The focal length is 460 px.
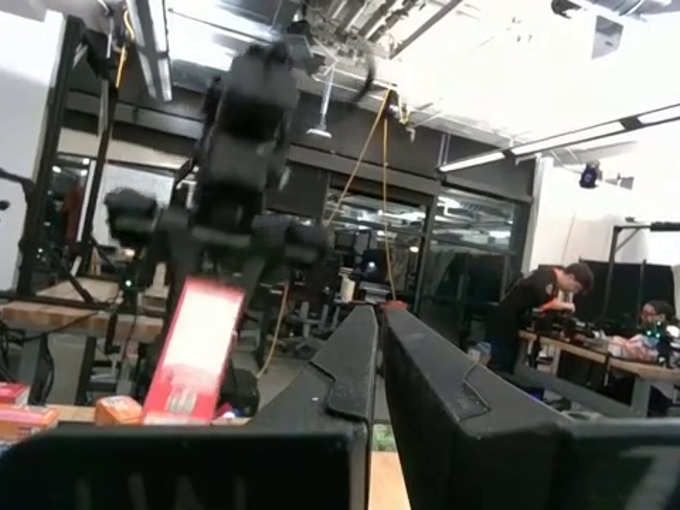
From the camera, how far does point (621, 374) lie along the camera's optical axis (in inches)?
70.51

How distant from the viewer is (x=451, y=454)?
61mm

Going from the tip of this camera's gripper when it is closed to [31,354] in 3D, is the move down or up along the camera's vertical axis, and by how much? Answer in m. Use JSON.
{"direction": "down", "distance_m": 0.352}

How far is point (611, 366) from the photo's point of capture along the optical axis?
1.748 metres

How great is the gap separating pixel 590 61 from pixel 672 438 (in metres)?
3.451

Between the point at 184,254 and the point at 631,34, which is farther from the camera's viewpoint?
the point at 631,34

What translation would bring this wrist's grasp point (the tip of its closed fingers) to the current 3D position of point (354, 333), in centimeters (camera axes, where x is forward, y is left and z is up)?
(-2.0, 0.9, 0.3)

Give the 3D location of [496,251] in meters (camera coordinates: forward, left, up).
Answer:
(3.494, -1.190, 0.027)

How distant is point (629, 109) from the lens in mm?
3206

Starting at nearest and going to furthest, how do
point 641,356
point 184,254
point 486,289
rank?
point 184,254
point 641,356
point 486,289

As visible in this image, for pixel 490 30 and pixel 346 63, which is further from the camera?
pixel 346 63

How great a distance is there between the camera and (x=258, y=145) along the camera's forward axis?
35.9 centimetres

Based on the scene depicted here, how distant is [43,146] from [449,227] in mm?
2624

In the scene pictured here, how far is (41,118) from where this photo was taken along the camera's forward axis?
2.495m

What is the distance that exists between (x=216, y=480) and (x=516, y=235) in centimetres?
377.5

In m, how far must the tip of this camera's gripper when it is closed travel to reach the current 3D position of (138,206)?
0.318

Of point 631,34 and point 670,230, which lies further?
point 670,230

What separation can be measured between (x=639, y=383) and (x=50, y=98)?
3.140 meters

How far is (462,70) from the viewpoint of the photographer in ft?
10.396

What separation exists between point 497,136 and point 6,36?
3.296 meters

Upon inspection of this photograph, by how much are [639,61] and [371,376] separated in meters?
3.511

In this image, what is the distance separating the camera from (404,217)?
3406mm

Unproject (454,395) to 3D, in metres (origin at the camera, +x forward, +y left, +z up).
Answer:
(0.064, -0.016, -0.020)

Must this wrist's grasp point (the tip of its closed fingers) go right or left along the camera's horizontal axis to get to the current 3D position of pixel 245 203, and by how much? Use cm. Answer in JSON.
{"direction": "left", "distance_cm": 8.5}

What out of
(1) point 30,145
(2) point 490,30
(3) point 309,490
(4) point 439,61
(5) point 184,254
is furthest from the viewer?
(4) point 439,61

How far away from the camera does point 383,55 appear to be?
3.101 meters

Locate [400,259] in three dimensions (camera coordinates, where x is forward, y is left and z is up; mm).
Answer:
(3314, -432, -36)
